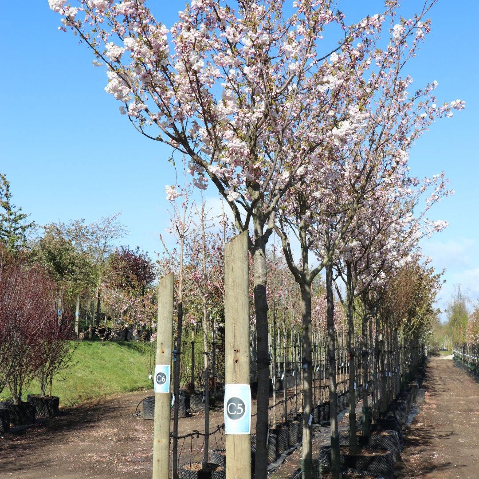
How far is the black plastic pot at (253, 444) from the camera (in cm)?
940.6
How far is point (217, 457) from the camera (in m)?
8.523
